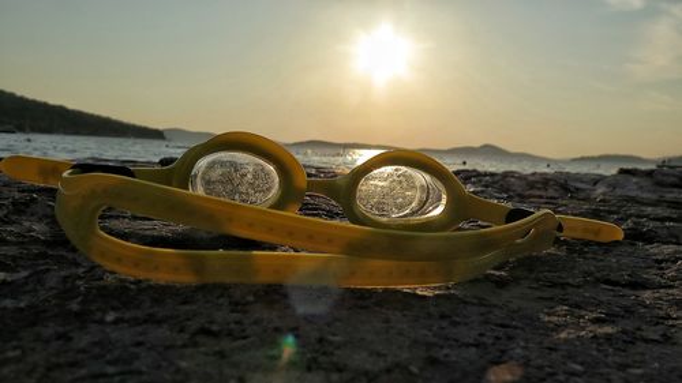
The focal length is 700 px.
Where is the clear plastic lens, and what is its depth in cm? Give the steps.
Position in the image: (235, 177)
Opposite edges: (193, 172), (278, 183)
Apparent size = √((278 − 193)² + (183 − 172)²) = 86 px
True size ≈ 3.5 cm
Distance from the camera = focal length × true size / apparent size = 700 × 3.5 / 86 = 28.5 cm
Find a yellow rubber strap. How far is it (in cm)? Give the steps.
Position in the image: (281, 229)
Opposite edges: (60, 221), (547, 246)
Apparent size = √((547 − 60)² + (246 − 221)²) = 488 px
True size ≈ 15.3 cm
Distance from the camera = focal length × true size / apparent size = 700 × 15.3 / 488 = 21.9 cm
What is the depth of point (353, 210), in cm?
29.6
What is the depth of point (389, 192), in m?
0.31
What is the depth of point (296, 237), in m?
0.22
